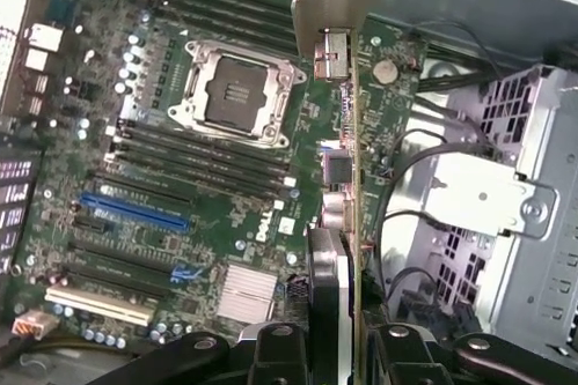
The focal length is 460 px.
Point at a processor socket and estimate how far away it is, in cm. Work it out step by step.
Position in the image: (238, 88)
Opposite edges: (186, 81), (285, 107)
Apparent size = √((285 − 186)² + (107 − 81)²) = 102 px
Actual size ≈ 8.4 cm
Depth = focal length × actual size ÷ apparent size = 460 × 8.4 ÷ 102 = 37.9 cm
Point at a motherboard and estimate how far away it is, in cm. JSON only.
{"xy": [187, 125], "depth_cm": 37.7}
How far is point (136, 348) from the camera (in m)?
0.373
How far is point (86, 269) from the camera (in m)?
0.379
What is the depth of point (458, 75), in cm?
39.6
